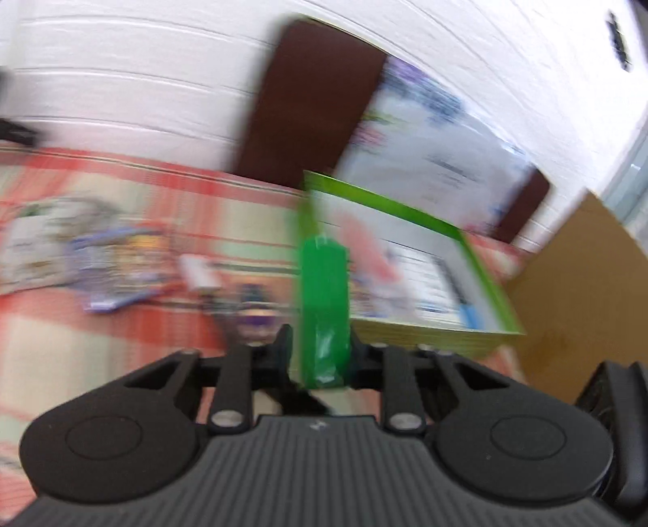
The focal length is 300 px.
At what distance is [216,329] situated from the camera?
8.83 inches

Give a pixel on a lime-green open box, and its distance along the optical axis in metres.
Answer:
(491, 283), 0.366 metres

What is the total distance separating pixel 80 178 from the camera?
26.1cm

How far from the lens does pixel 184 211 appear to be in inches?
12.07

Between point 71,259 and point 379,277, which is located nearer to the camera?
point 71,259

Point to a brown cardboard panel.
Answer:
[579, 291]

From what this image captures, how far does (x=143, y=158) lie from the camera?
0.343 metres

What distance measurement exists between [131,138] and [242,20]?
21.2 centimetres

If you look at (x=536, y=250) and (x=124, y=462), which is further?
(x=536, y=250)

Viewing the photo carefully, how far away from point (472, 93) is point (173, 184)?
49.5 cm

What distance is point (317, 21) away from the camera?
28.3 cm

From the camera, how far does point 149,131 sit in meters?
0.335

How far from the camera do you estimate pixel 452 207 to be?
58.0cm

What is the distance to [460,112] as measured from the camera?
0.414 m

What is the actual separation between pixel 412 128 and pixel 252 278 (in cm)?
33.5

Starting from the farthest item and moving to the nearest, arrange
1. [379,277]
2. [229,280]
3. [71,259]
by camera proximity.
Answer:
[379,277] > [229,280] > [71,259]

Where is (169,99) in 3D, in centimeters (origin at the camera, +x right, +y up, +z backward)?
(-18.6, 20.7, -31.4)

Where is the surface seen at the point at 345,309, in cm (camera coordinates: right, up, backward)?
(1.2, -2.0, -12.3)

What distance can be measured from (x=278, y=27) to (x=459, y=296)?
433 mm

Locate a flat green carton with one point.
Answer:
(324, 291)
